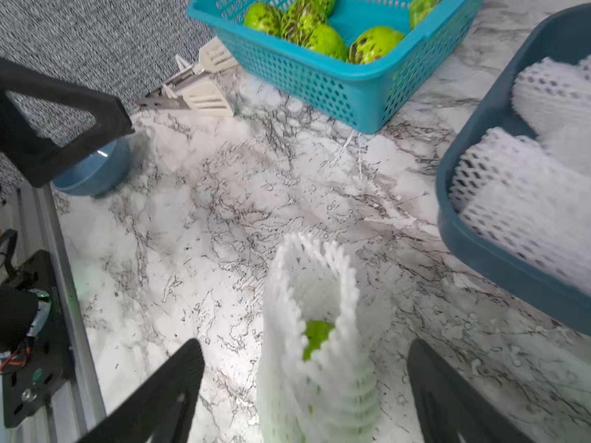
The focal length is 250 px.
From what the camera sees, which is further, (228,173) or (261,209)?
(228,173)

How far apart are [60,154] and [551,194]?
291mm

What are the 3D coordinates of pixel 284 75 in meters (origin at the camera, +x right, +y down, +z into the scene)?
(-0.013, -0.181, 0.324)

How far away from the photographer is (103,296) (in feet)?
1.04

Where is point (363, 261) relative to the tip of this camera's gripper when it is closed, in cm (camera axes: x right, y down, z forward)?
(6.0, -1.3, 14.0)

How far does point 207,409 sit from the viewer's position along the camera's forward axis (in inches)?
8.80

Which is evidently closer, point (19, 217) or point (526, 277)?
point (526, 277)

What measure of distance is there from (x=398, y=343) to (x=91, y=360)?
317 mm

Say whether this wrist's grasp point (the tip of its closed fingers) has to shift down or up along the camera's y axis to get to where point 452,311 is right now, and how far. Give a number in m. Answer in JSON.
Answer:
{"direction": "down", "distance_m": 0.019}

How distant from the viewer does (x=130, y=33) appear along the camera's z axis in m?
0.50

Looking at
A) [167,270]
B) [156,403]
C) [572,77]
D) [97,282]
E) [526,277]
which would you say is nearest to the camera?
[156,403]

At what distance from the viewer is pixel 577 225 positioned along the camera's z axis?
0.14 meters

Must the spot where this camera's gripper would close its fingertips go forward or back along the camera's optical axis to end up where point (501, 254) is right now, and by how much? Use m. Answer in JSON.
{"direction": "forward", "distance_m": 0.047}

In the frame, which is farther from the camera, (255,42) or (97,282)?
(97,282)

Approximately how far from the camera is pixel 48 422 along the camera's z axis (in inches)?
10.57

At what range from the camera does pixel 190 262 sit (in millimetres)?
301

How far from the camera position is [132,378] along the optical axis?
0.850 ft

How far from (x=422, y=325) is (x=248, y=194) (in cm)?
23.2

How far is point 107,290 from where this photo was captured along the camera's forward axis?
32.1cm

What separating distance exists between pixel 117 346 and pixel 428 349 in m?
0.32

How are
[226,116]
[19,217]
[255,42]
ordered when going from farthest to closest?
[19,217]
[226,116]
[255,42]

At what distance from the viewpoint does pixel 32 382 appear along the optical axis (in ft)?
0.92

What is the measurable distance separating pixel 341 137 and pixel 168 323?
0.28 m

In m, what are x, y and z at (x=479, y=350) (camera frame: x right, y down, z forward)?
(0.138, 0.090, 0.179)

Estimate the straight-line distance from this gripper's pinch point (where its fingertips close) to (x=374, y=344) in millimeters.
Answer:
131

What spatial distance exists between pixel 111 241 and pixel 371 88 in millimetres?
378

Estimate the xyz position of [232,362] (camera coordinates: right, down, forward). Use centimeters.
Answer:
(-5.7, 12.0, 23.4)
